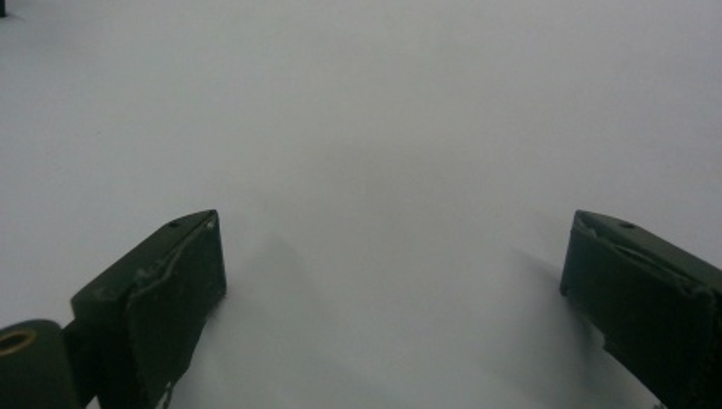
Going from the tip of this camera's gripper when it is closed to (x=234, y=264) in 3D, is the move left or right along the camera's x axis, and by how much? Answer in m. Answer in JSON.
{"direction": "left", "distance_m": 0.050}

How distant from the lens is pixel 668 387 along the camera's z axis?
0.067m

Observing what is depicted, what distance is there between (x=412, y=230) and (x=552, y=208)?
0.175ft

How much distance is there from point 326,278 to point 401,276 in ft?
0.081

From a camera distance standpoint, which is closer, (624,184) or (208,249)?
(208,249)

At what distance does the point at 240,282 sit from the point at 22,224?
80 millimetres

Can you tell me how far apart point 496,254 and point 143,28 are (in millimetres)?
199

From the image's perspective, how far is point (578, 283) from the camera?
0.291ft

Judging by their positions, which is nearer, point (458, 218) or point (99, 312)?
point (99, 312)

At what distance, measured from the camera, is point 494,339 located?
11.2 cm

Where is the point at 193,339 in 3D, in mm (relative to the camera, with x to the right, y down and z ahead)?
(-36, 29, 79)

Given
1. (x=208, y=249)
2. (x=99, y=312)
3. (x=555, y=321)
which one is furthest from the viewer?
(x=555, y=321)

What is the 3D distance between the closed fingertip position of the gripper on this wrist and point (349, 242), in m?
0.020

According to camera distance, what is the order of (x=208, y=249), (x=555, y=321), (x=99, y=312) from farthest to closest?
1. (x=555, y=321)
2. (x=208, y=249)
3. (x=99, y=312)

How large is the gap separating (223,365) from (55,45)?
181 mm

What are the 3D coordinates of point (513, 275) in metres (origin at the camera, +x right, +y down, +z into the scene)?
(0.051, 0.023, 0.123)

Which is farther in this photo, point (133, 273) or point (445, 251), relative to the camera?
point (445, 251)

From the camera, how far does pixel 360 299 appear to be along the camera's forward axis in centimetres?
11.8

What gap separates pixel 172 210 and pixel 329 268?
0.059 metres

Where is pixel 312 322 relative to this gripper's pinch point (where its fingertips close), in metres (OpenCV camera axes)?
(-0.024, 0.028, 0.002)

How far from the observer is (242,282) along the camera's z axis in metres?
0.118

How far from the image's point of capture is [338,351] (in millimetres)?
109

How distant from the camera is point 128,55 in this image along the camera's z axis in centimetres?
17.5

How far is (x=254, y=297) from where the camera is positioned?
117 mm

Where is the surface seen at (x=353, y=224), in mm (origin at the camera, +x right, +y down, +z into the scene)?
(-2, 7, 130)

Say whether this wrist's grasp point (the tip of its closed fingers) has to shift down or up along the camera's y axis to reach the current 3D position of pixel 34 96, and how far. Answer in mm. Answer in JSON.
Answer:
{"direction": "up", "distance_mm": 55}

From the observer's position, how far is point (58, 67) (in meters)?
0.170
